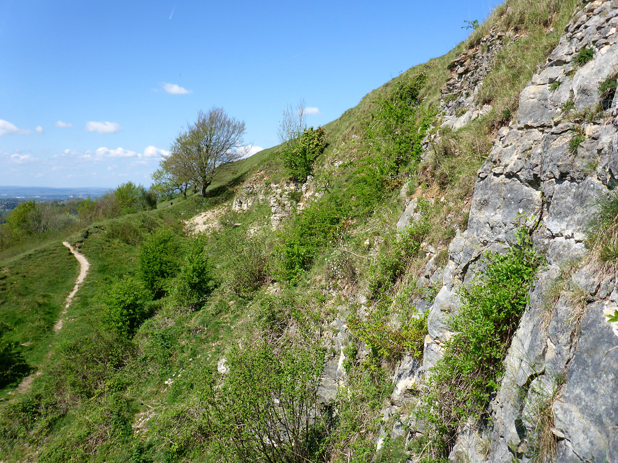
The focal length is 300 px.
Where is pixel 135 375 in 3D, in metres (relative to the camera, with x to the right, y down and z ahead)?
(-7.05, 5.86, 12.23)

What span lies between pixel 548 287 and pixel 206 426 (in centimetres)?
720

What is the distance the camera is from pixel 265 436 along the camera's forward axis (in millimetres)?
6406

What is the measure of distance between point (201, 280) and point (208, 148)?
25.8 meters

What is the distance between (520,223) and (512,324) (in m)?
1.50

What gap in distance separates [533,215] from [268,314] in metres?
7.79

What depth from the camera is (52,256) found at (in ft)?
81.4

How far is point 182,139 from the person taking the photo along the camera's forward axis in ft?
122

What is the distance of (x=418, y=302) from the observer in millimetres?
6070

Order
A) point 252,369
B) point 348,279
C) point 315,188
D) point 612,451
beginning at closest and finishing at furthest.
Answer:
point 612,451 < point 252,369 < point 348,279 < point 315,188

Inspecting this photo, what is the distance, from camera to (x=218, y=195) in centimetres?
3566

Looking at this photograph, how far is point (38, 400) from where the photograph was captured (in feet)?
38.4

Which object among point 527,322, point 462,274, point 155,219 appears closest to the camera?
point 527,322

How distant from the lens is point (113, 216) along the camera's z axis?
145 feet

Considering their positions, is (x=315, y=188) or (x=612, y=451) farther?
(x=315, y=188)

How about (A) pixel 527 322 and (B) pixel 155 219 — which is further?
(B) pixel 155 219

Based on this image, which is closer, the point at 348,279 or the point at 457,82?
the point at 348,279

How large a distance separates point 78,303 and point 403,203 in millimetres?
21843

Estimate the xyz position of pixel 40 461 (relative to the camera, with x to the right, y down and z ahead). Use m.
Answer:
(-8.30, 7.13, 9.33)

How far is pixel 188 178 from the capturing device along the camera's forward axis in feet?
121

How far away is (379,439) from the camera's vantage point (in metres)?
5.56

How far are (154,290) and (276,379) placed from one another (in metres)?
16.3

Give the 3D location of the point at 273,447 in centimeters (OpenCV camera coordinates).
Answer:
(-71, 437, 608)
